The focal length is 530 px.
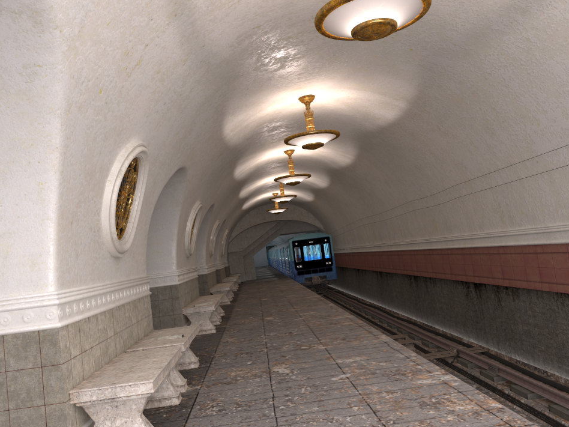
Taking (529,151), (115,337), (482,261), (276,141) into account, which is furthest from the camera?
(276,141)

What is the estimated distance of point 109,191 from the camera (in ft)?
16.2

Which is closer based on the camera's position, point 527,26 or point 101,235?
point 101,235

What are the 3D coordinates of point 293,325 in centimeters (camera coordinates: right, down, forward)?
(16, 200, 949)

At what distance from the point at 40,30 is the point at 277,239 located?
6199 cm

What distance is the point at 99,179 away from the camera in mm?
4715

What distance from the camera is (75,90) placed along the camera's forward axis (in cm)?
365

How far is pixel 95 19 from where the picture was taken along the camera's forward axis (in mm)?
3445

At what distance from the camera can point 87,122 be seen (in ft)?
13.3

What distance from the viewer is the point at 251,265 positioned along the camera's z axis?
3076 centimetres

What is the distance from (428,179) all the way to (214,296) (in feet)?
17.7

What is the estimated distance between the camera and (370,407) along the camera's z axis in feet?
14.0

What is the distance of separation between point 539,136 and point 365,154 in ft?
20.6

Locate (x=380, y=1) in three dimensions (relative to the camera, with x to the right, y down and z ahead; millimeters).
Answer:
(774, -1704, 4276)

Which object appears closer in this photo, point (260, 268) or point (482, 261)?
point (482, 261)

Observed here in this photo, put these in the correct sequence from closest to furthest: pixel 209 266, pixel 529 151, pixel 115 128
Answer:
pixel 115 128, pixel 529 151, pixel 209 266

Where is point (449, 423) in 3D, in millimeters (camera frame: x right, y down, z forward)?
(1138, 1447, 3705)

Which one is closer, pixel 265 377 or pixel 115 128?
pixel 115 128

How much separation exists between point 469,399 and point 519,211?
15.8 ft

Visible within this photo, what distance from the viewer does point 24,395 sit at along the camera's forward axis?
12.3 feet

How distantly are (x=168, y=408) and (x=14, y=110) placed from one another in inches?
118

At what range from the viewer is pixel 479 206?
9.50 metres

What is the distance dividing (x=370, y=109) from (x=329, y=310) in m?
4.22
